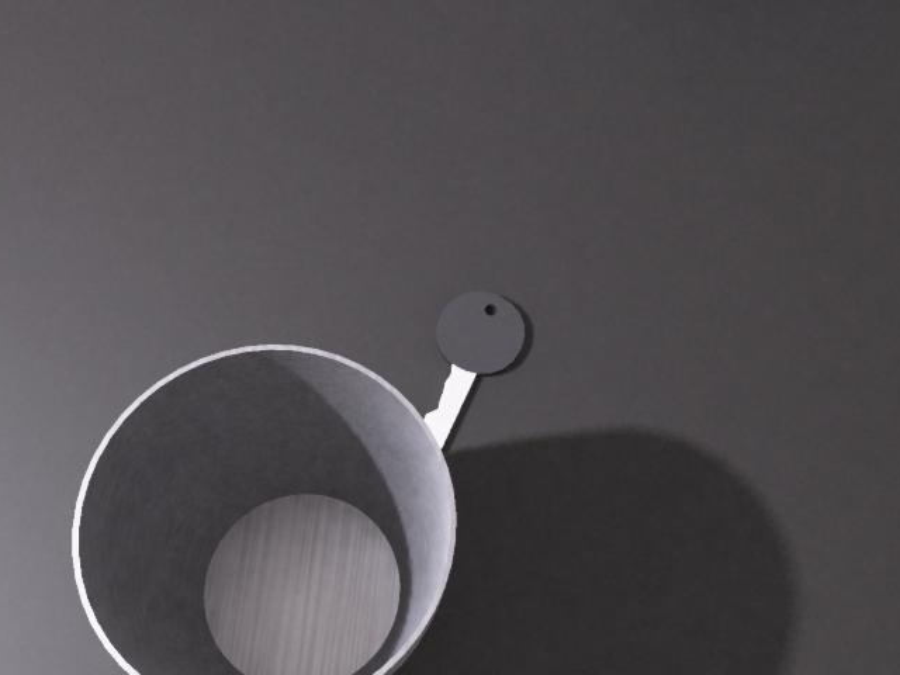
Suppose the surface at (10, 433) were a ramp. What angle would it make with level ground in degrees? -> 0
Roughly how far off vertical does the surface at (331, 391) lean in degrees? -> 3
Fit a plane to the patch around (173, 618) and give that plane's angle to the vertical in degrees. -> 12
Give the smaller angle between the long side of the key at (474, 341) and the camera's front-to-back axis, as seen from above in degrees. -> 11
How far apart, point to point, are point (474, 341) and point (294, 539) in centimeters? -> 8
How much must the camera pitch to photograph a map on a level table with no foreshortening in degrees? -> 22
